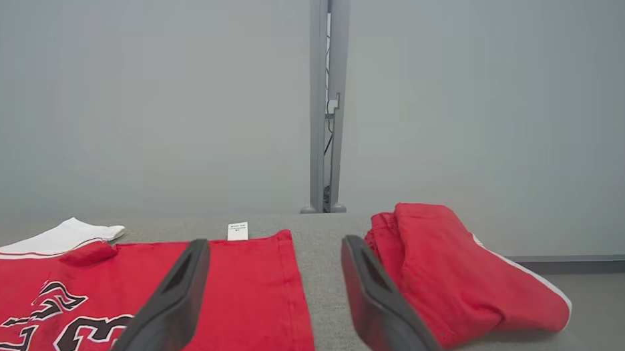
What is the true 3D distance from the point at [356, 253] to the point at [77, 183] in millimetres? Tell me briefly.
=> roughly 852 mm
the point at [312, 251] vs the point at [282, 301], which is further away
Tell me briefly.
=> the point at [312, 251]
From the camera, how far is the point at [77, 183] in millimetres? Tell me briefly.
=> Maybe 728 mm.
